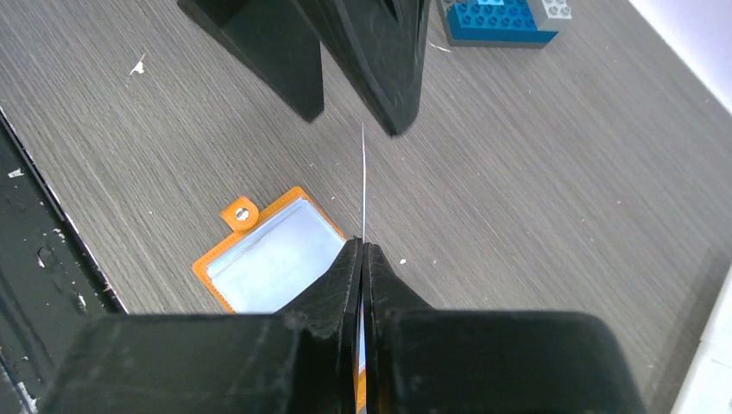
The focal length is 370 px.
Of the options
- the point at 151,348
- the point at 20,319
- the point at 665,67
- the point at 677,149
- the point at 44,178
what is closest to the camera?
the point at 151,348

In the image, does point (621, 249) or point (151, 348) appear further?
point (621, 249)

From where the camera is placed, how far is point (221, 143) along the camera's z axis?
310 mm

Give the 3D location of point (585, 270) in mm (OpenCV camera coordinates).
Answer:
(213, 61, 363)

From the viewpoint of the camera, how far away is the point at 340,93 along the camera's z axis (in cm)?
35.4

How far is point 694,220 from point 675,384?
186 millimetres

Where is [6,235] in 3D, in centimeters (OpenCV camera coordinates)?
(-24.7, 1.8, 25.2)

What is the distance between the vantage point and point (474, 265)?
335 millimetres

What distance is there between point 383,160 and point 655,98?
0.383 metres

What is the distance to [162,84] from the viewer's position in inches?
12.32

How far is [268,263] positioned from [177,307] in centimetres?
7.0

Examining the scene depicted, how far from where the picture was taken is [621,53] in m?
0.477

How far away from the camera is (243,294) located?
0.266 m

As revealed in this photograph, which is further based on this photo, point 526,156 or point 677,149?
point 677,149

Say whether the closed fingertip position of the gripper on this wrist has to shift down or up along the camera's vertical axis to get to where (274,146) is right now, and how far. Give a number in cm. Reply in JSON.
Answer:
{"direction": "up", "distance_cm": 7.1}

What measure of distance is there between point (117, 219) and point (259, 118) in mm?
135

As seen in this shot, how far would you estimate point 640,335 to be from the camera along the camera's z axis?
355 mm

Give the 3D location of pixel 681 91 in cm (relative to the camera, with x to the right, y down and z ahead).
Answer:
(41.1, -15.3, 48.4)

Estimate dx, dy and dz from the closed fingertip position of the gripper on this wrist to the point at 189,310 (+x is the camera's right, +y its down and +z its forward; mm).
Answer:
(-126, 57, 118)

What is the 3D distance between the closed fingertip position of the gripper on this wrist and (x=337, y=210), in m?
0.170

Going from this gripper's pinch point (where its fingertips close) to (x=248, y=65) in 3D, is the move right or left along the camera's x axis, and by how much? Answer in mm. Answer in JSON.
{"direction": "left", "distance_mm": 54}

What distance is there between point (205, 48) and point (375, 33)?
0.915ft

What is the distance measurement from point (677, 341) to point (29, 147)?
58.9 centimetres

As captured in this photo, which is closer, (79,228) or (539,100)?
(79,228)

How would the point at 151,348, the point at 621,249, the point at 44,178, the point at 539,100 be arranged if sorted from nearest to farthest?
1. the point at 151,348
2. the point at 44,178
3. the point at 621,249
4. the point at 539,100

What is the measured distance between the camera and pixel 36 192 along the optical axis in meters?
0.266

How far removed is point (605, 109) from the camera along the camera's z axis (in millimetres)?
439
